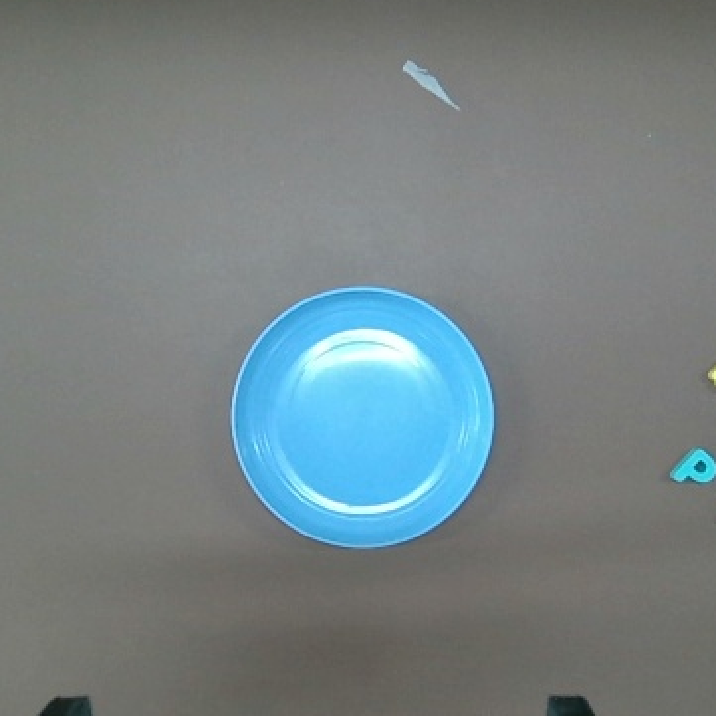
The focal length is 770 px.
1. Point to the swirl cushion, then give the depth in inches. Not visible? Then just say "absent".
absent
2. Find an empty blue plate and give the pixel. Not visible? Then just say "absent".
(361, 419)
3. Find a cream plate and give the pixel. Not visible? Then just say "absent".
absent
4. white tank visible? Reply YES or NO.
NO.
